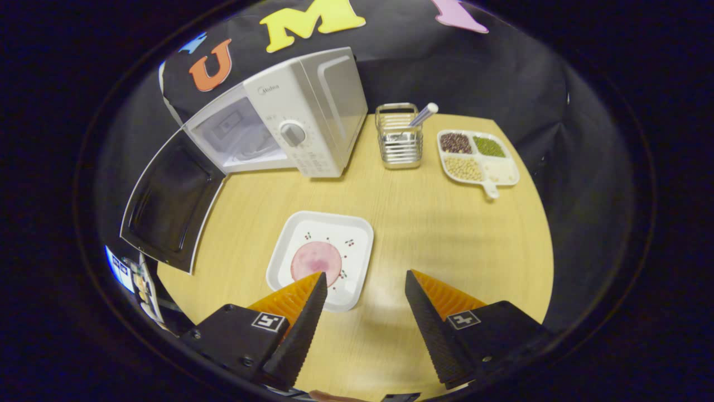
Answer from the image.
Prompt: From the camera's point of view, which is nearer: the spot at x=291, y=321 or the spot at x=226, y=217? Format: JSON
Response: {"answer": "spot at x=291, y=321"}

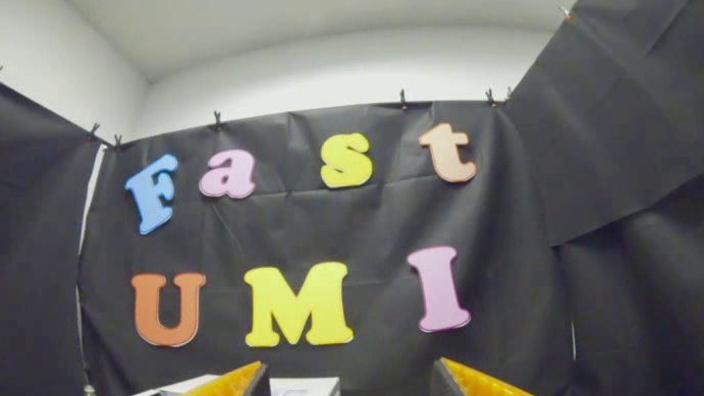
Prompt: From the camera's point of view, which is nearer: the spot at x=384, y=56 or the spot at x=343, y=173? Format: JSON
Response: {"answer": "spot at x=343, y=173"}

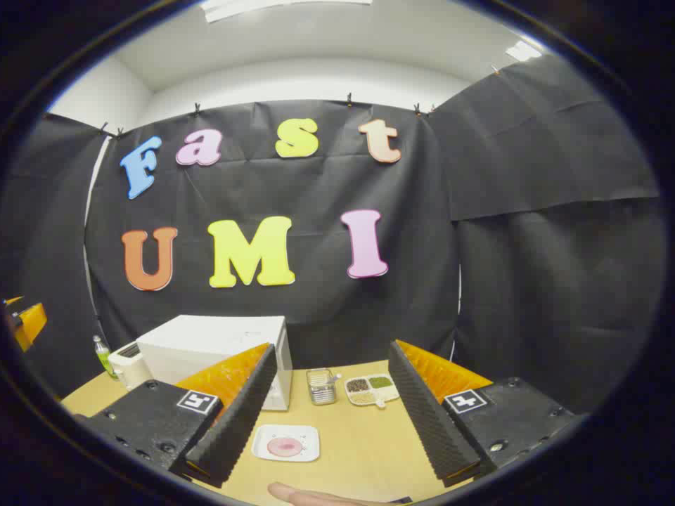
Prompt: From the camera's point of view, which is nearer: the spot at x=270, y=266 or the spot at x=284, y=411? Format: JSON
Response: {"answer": "spot at x=284, y=411"}

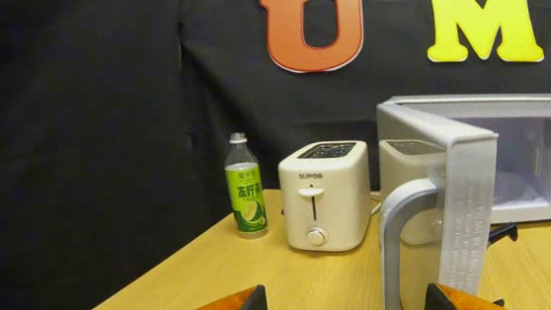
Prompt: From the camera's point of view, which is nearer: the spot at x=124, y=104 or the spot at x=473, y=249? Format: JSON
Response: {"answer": "spot at x=473, y=249"}

